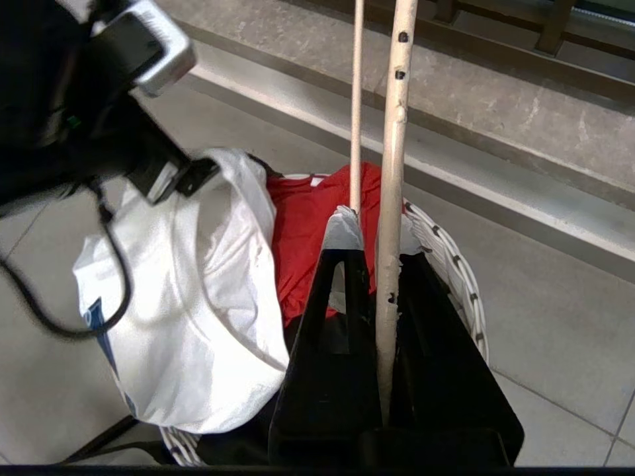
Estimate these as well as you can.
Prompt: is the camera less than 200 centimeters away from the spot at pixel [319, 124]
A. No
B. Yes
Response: B.

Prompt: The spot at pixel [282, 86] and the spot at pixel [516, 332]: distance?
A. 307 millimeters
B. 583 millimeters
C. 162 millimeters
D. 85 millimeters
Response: B.

